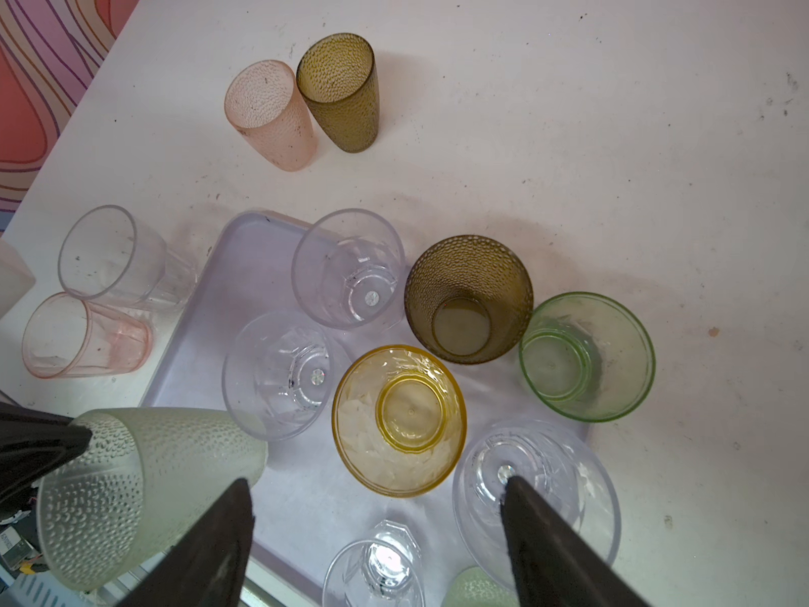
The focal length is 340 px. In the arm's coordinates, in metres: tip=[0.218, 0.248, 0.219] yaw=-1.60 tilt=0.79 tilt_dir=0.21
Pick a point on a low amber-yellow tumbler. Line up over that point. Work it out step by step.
Low amber-yellow tumbler: pixel (400, 420)
Spot straight below the gripper: (424, 440)
Gap right in the picture: about -0.019 m
Gap up in the picture: about 0.014 m
Picture right, in the arm's axes = (cos(yaw), sin(yaw)) = (cos(-1.60), sin(-1.60)) = (-0.029, -1.000)
Picture up, in the arm's axes = (-sin(yaw), cos(yaw)) = (1.000, -0.029)
Move = gap right * picture right + gap up * picture up = -0.019 * (-0.029, -1.000) + 0.014 * (1.000, -0.029) = (0.015, 0.019) m
New position = tip + move = (0.218, 0.248) + (0.015, 0.019) = (0.233, 0.267) m
Length of the move = sqrt(0.015^2 + 0.019^2) = 0.024 m
Lined up before the move (within 0.02 m)? 0.024 >= 0.02, so no
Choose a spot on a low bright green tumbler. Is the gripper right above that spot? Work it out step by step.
Low bright green tumbler: pixel (587, 357)
Spot straight below the gripper: (424, 440)
Gap right in the picture: about 0.129 m
Gap up in the picture: about 0.059 m
Picture right, in the arm's axes = (cos(yaw), sin(yaw)) = (cos(-1.60), sin(-1.60)) = (-0.029, -1.000)
Picture up, in the arm's axes = (-sin(yaw), cos(yaw)) = (1.000, -0.029)
Move = gap right * picture right + gap up * picture up = 0.129 * (-0.029, -1.000) + 0.059 * (1.000, -0.029) = (0.055, -0.131) m
New position = tip + move = (0.218, 0.248) + (0.055, -0.131) = (0.273, 0.117) m
Length of the move = sqrt(0.055^2 + (-0.131)^2) = 0.142 m
Lined up (within 0.02 m)? 0.142 >= 0.02, so no
